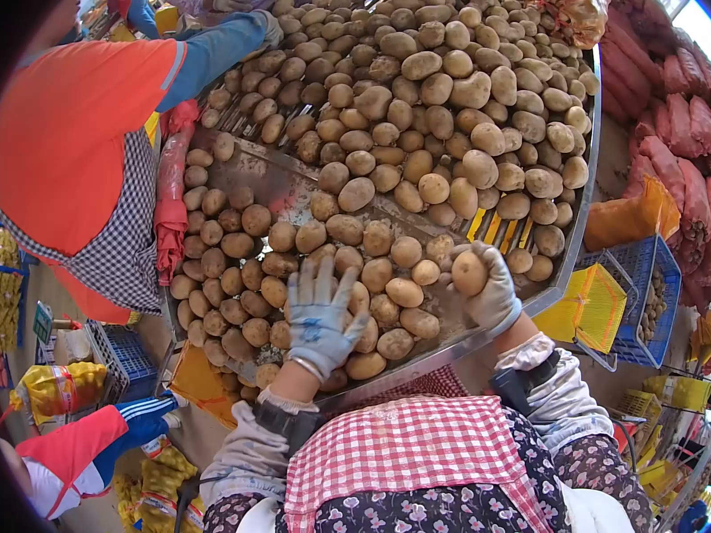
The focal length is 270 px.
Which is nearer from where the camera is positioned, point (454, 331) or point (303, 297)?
point (303, 297)

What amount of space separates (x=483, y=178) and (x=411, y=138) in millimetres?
151

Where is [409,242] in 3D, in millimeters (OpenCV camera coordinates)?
(84, -37, 423)

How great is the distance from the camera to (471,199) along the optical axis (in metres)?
0.419

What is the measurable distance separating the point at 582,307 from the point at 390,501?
0.630 meters

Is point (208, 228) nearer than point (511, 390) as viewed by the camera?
No

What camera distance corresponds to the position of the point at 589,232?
1.036 m

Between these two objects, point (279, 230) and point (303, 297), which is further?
point (279, 230)

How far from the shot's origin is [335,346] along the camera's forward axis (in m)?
0.365

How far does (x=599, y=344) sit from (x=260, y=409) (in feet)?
2.540

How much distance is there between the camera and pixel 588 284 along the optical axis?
50.0 centimetres

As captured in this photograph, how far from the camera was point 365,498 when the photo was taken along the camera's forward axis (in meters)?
0.154

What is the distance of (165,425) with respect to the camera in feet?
3.653

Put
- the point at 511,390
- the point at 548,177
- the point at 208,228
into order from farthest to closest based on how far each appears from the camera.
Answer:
the point at 208,228
the point at 548,177
the point at 511,390

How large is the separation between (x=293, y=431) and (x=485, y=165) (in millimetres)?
461

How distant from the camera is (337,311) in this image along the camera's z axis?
0.375m

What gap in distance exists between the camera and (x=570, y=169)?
375 mm

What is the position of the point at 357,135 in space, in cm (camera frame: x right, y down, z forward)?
(0.0, -22.7, 43.6)

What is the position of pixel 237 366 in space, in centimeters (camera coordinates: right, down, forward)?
(-23.8, 19.5, 48.1)

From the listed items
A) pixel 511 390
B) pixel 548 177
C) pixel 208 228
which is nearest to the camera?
pixel 511 390

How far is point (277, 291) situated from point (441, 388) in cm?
42.6

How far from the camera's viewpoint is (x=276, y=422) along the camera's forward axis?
0.296m

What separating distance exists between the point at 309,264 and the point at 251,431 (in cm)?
24.9
